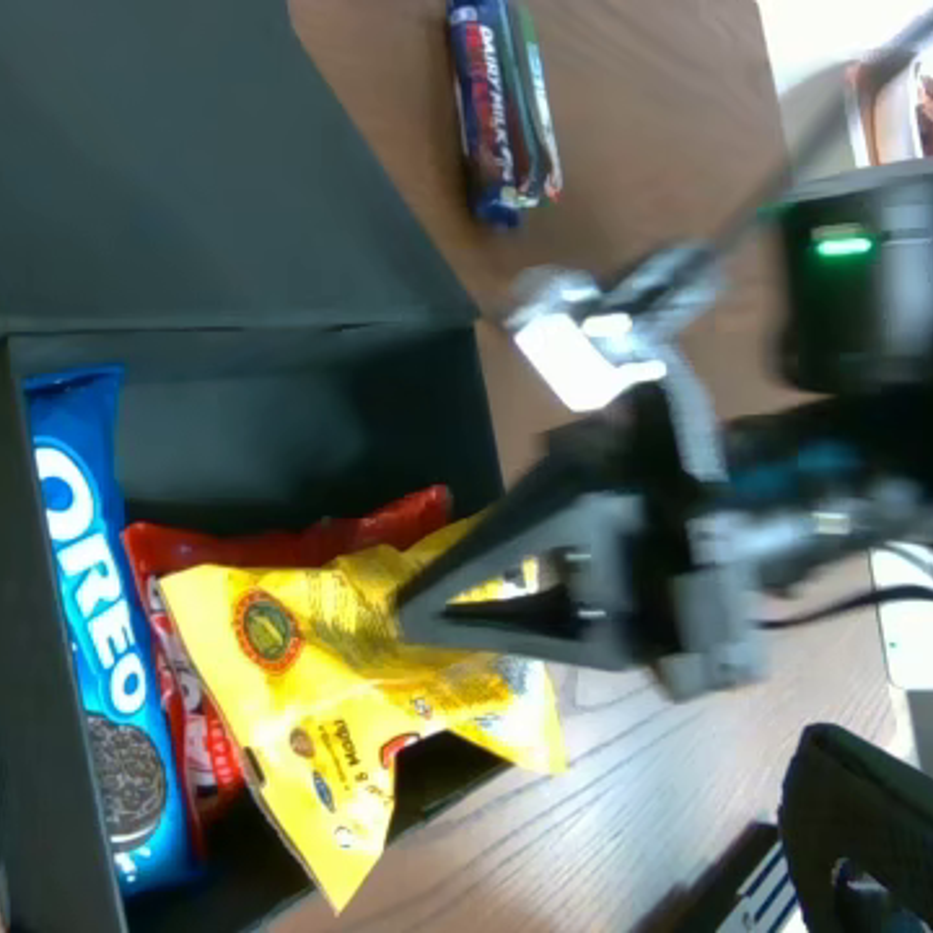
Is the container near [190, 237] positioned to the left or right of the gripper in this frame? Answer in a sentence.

To reach the container near [190, 237], the hand has to go left.

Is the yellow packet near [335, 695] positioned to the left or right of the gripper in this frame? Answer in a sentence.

To reach the yellow packet near [335, 695], the hand has to go left.

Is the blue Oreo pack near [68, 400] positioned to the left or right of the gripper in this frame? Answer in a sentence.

To reach the blue Oreo pack near [68, 400], the hand has to go left.

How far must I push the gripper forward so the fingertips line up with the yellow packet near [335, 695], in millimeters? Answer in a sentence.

The axial distance from the jaws to the yellow packet near [335, 695] is 151 millimeters.

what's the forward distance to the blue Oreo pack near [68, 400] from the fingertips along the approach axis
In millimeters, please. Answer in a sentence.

The approach-axis offset between the TCP and the blue Oreo pack near [68, 400] is 182 millimeters.

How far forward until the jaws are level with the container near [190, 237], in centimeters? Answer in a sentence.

Along where the gripper points, the separation between its tips and the container near [190, 237] is 20.9 centimeters.

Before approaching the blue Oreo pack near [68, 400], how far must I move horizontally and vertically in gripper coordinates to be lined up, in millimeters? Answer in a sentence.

The alignment correction needed for the blue Oreo pack near [68, 400] in the tool frame is 103 millimeters left and 27 millimeters down.

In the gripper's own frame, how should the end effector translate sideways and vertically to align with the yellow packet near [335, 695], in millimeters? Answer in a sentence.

Aligning the claw with the yellow packet near [335, 695] in the gripper's frame takes 18 millimeters left and 122 millimeters down.

